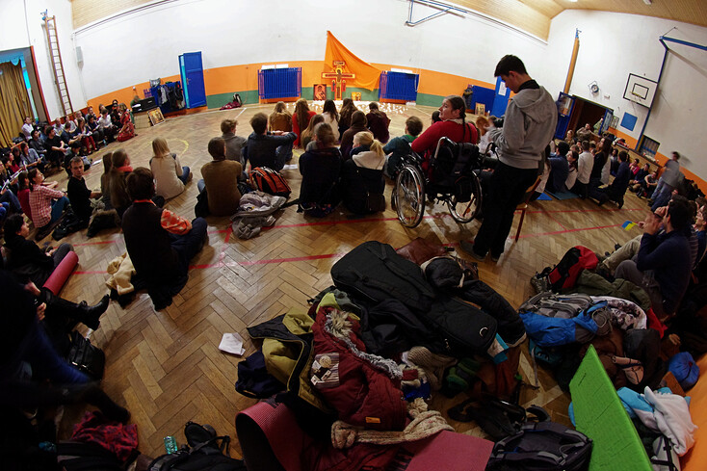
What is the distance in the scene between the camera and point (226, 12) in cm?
931

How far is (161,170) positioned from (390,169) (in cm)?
302

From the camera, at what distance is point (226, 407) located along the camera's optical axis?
2.40 metres

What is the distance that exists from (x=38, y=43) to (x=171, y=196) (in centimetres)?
451

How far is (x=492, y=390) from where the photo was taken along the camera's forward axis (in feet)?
8.02

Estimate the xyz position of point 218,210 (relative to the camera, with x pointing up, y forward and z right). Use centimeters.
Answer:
(29, 443, -159)

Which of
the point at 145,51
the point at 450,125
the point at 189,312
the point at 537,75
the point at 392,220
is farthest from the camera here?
the point at 537,75

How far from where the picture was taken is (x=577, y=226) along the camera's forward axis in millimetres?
4906

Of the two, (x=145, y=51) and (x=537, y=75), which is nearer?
(x=145, y=51)

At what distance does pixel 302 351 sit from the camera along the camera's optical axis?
2215 millimetres

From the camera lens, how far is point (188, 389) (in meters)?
2.51

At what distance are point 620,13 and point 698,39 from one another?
241 centimetres

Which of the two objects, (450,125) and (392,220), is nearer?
(450,125)

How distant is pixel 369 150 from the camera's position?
4.28 meters

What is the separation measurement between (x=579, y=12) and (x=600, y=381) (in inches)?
400

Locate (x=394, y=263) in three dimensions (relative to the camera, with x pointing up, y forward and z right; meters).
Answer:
(-0.22, 3.00, 0.33)

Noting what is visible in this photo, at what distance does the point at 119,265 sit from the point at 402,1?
995 cm

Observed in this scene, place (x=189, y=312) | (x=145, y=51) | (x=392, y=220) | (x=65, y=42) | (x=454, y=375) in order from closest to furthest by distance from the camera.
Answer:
(x=454, y=375)
(x=189, y=312)
(x=392, y=220)
(x=65, y=42)
(x=145, y=51)

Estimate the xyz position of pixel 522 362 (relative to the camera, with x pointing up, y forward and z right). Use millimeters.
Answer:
(-938, 2779, 1248)

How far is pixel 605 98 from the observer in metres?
8.47

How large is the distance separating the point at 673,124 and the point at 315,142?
252 inches

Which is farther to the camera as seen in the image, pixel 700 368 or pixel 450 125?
pixel 450 125

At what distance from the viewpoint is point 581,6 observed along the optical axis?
8891mm
